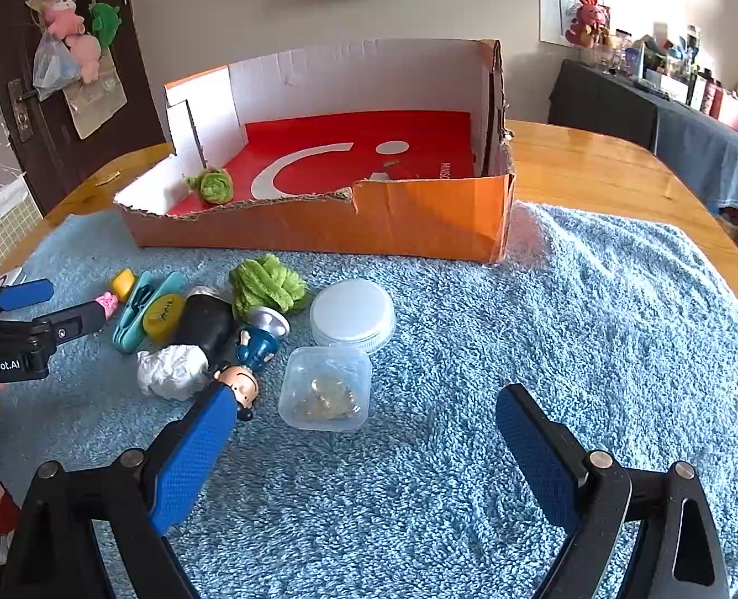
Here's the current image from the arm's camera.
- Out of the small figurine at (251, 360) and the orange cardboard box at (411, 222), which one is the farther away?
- The orange cardboard box lies farther out.
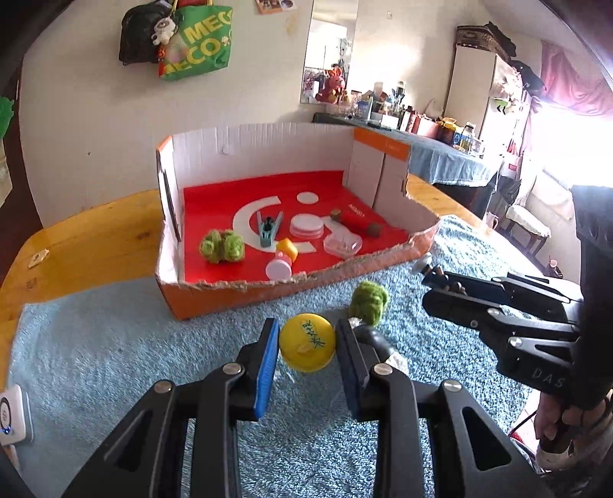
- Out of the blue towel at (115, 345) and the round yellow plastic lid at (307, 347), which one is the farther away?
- The blue towel lies farther out.
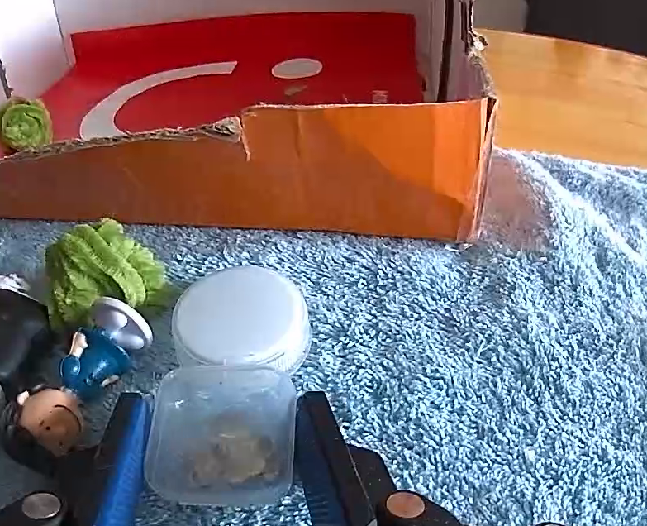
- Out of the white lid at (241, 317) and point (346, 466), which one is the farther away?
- The white lid at (241, 317) lies farther out.
